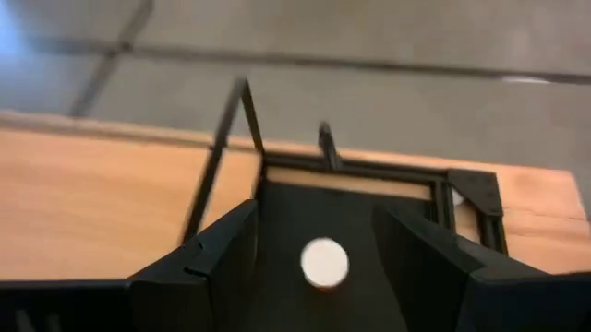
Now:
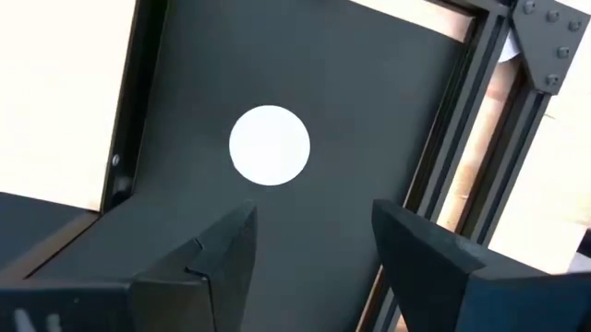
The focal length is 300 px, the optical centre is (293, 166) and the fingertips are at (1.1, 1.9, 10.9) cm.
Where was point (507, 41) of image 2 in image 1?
[453, 193]
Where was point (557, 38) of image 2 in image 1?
[483, 187]
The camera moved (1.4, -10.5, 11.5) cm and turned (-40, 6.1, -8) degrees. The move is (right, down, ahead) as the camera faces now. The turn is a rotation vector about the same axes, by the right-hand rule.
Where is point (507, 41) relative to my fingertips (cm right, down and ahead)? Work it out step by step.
Match in image 1: (453, 193)
Lens distortion: small
Without the rotation = (453, 193) rotated by (40, -6.1, 8) degrees = (447, -11)
Parallax in x = 447 - 507 = -60 px
Pixels from centre = 447 - 293 = 154 px
Depth = (focal length * move right - pixels from centre * move ahead) / parallax = (300 * 1.4 - 154 * 11.5) / (-60) = (420 - 1771) / (-60) = -1351 / (-60) = 22.5 cm
Right of the camera ~ 16.3 cm
Down from the camera ~ -9.5 cm
Offset = (right, down, depth) - fingertips = (16.3, -9.5, 22.5) - (1.1, 1.9, 10.9) = (15.2, -11.4, 11.6) cm
Between the fingers? no
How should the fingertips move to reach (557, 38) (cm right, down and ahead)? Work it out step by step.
Match in image 1: (483, 187)
Lens distortion: small
Without the rotation = (483, 187) rotated by (40, -6.1, 8) degrees = (481, -13)
Parallax in x = 481 - 557 = -76 px
Pixels from centre = 481 - 293 = 188 px
Depth = (focal length * move right - pixels from centre * move ahead) / parallax = (300 * 1.4 - 188 * 11.5) / (-76) = (420 - 2162) / (-76) = -1742 / (-76) = 22.9 cm
Right of the camera ~ 20.4 cm
Down from the camera ~ -10.0 cm
Offset = (right, down, depth) - fingertips = (20.4, -10.0, 22.9) - (1.1, 1.9, 10.9) = (19.3, -11.9, 12.0) cm
Between the fingers? no
